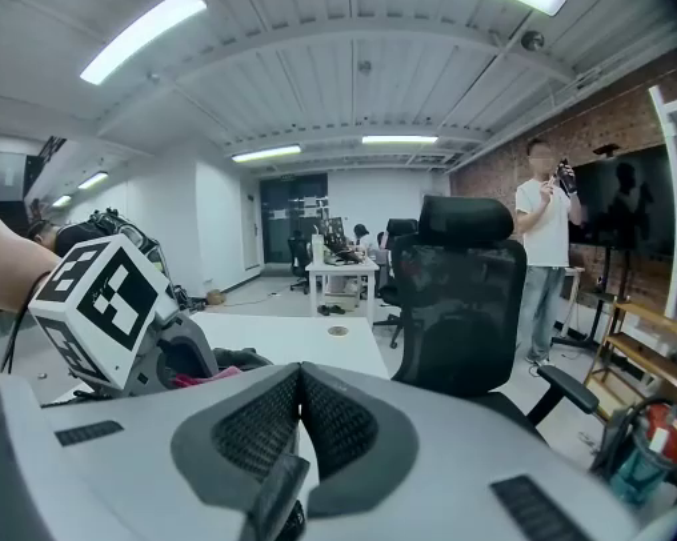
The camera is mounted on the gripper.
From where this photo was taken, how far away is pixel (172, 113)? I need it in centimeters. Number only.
166.7
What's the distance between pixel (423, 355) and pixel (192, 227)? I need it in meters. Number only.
3.273
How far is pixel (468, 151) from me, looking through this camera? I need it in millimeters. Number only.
3473
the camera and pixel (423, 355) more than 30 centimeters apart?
yes
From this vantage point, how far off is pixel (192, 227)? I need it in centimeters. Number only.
253.2
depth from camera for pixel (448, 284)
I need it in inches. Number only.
25.1
